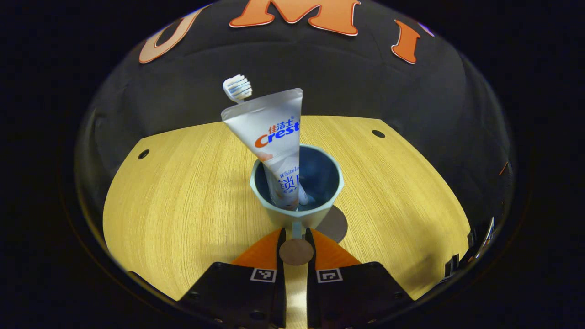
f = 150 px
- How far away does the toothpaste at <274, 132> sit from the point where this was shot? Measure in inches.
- Around 3.2 in
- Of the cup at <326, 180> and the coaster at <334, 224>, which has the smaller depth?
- The cup
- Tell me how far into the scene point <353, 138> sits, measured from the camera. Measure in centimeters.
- Around 40.1 cm
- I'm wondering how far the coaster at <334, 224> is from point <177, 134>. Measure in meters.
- Around 0.557 m
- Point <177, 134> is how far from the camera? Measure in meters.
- Around 0.385 m
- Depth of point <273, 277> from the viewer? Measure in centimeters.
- Around 5.7 cm
